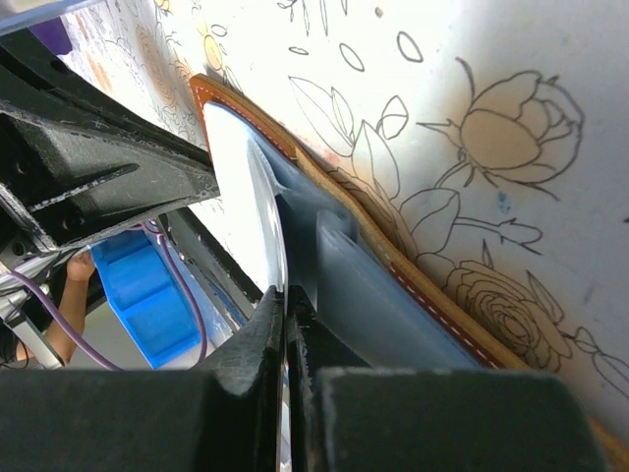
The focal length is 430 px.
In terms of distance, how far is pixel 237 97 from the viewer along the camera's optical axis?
0.432 feet

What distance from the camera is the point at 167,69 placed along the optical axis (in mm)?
186

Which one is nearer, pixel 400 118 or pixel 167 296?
pixel 400 118

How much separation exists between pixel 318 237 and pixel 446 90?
5.1cm

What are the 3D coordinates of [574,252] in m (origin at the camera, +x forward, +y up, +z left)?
(0.064, -0.002, -0.038)

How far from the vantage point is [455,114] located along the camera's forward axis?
0.070 meters

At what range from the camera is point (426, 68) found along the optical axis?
70 millimetres

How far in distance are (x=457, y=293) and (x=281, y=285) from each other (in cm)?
6.1

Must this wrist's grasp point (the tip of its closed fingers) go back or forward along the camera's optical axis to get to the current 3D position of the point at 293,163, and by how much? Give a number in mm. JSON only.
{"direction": "back", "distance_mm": 31}

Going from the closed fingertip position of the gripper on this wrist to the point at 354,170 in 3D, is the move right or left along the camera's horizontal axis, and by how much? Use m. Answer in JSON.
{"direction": "right", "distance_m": 0.019}

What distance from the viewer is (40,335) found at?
0.826m

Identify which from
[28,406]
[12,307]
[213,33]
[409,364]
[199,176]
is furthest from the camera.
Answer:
[12,307]

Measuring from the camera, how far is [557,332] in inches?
2.94

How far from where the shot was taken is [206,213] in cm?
26.7

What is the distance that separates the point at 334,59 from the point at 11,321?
935mm

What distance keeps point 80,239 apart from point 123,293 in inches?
24.95

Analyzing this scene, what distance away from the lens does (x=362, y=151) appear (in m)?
0.096

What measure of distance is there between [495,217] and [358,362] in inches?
1.44

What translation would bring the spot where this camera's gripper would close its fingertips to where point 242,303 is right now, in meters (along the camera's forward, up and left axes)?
(0.161, -0.029, 0.043)

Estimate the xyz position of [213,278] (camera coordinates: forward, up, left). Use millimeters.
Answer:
(361, -37, 87)

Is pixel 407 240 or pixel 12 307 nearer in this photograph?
pixel 407 240

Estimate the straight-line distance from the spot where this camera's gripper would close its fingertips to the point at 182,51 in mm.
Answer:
99

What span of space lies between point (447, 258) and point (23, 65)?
6.72 inches

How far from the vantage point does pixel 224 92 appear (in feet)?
0.437

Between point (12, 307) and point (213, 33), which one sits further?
point (12, 307)

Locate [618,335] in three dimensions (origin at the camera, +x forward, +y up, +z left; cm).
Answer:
(6.5, -1.5, -4.5)

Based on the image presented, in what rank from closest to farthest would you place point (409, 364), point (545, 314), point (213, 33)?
point (545, 314)
point (409, 364)
point (213, 33)
